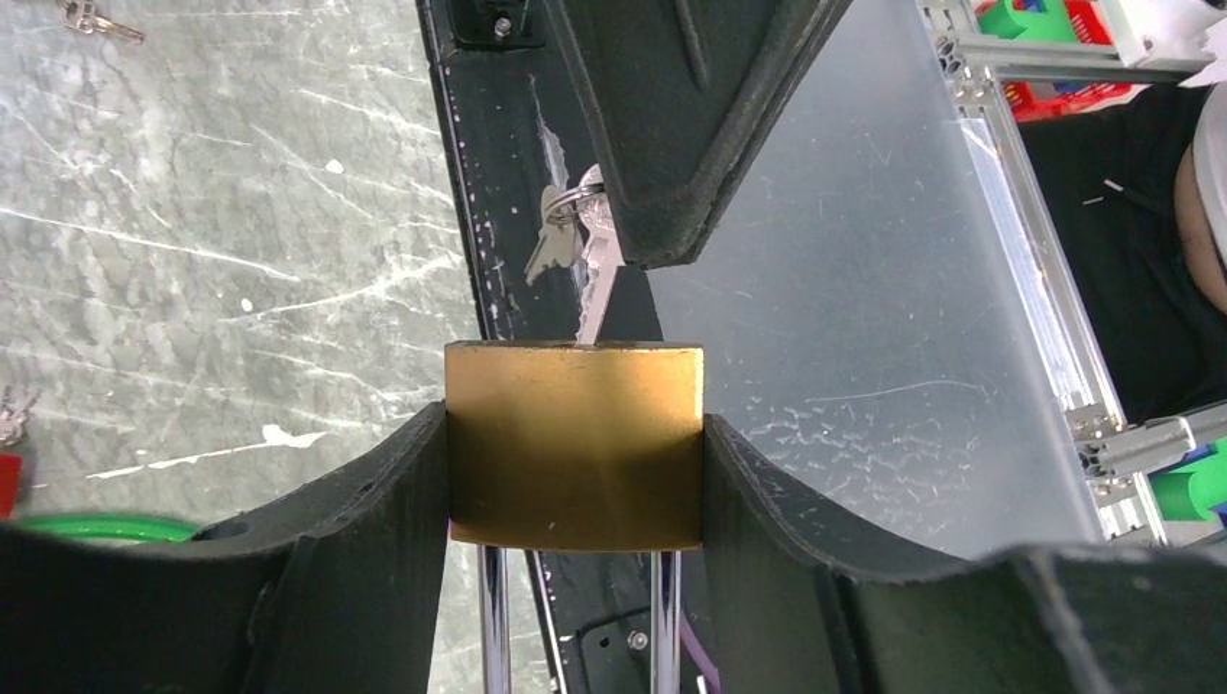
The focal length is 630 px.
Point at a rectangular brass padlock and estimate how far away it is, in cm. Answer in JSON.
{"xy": [573, 418], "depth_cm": 13.1}
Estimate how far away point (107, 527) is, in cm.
31.6
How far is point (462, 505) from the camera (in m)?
0.136
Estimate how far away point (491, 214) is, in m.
0.435
